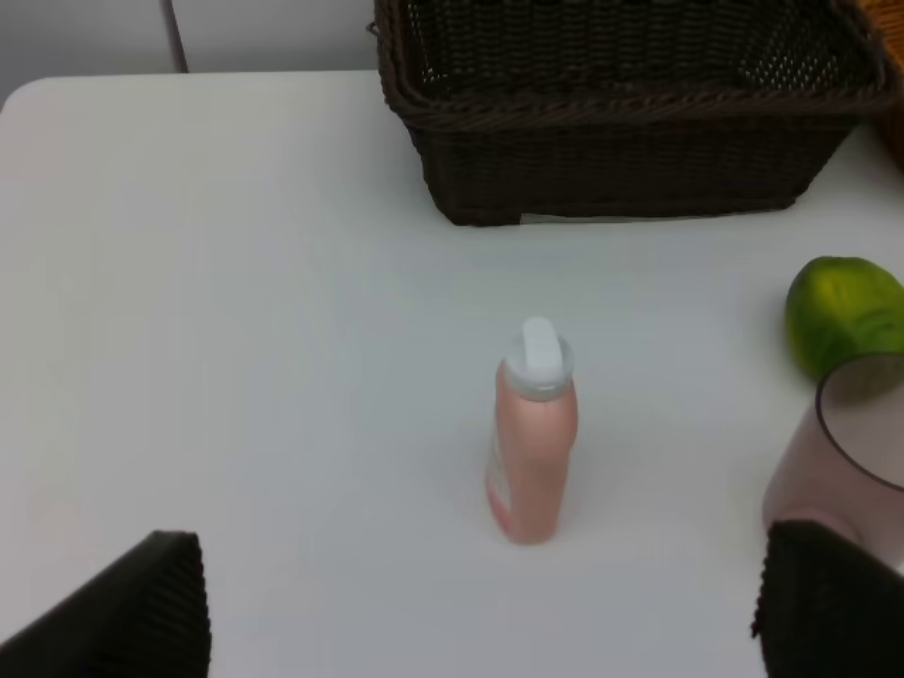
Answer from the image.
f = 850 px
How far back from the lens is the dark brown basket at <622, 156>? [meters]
about 0.486 m
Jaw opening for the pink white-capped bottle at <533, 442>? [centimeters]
about 3.4 cm
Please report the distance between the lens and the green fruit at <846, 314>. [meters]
about 0.434 m
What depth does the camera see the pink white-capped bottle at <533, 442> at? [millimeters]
about 343 mm
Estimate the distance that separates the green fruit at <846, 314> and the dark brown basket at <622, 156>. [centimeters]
about 14.7 cm
